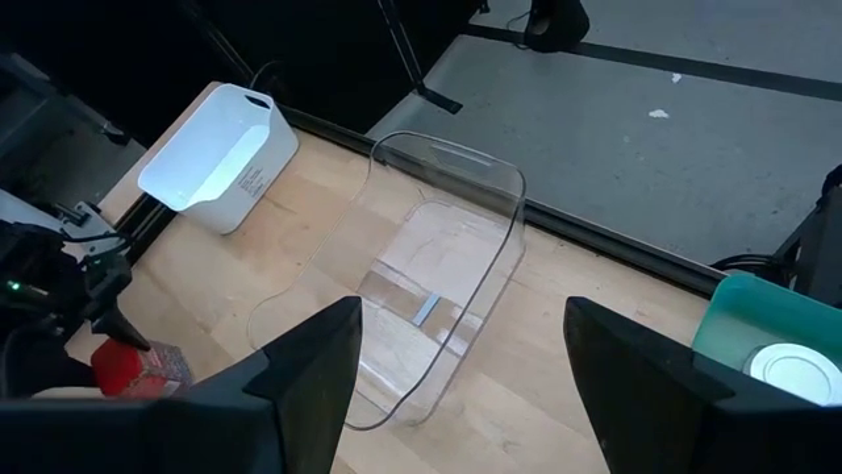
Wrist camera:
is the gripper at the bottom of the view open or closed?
it's open

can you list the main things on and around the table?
clear bin, white basket, teal bin, white lid, red item

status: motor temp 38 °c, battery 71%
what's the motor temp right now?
38 °c

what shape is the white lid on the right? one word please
round

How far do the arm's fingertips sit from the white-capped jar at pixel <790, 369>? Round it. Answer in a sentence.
The gap from the gripper tips to the white-capped jar at pixel <790, 369> is around 10 inches.

